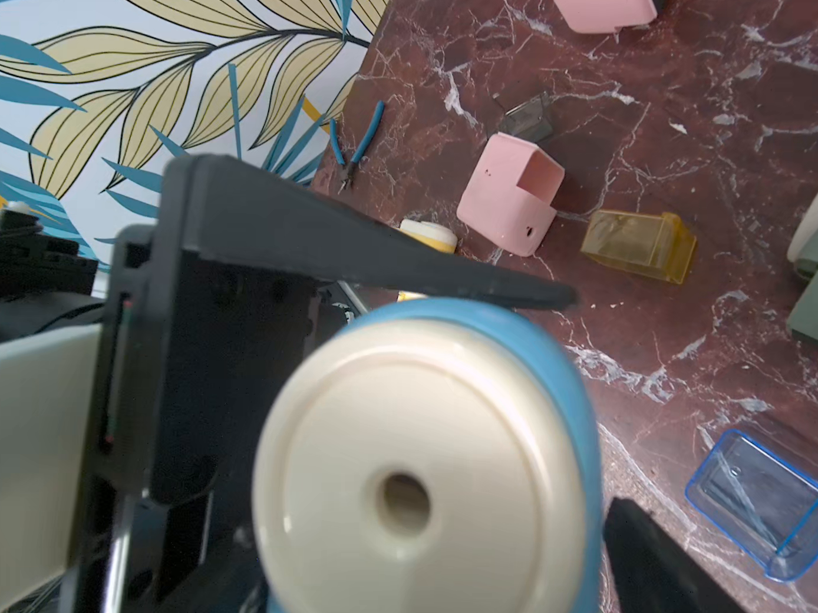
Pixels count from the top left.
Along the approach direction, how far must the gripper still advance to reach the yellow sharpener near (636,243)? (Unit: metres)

about 0.183 m

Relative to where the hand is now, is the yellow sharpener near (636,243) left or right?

right

